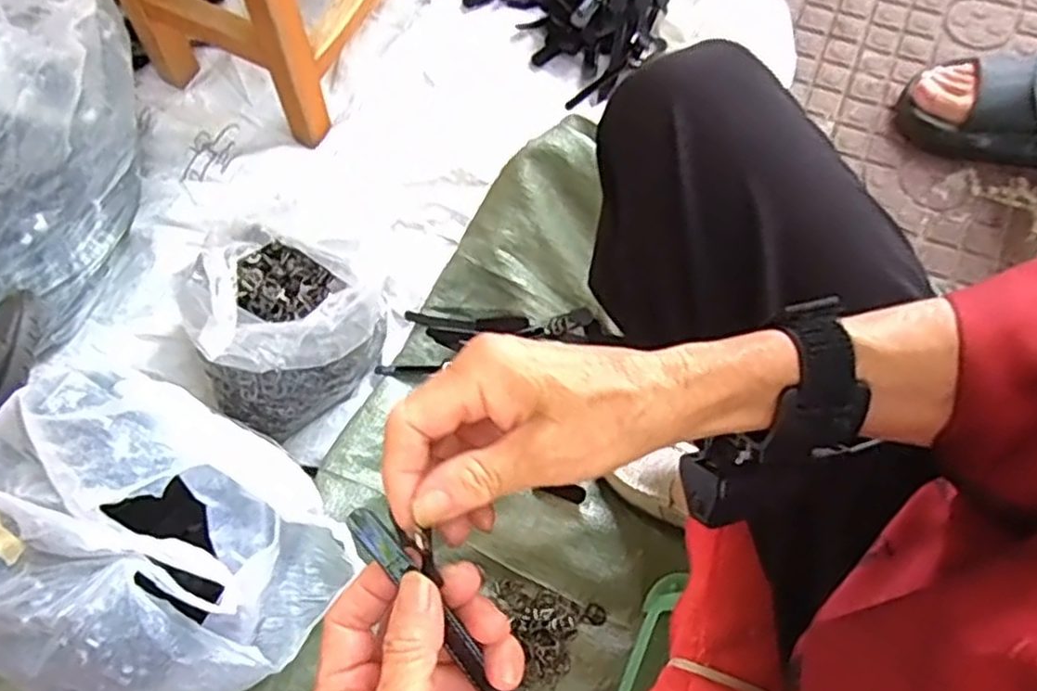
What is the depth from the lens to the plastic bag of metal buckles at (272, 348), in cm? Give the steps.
Edges: (197, 257), (350, 397)
Real size across the line of sight ≈ 20.1 cm
Apparent size = √((350 - 197)² + (397 - 257)²) = 207 px
Focal length ≈ 730 px
Distance = focal length × real size / apparent size = 730 × 20.1 / 207 = 70.9 cm
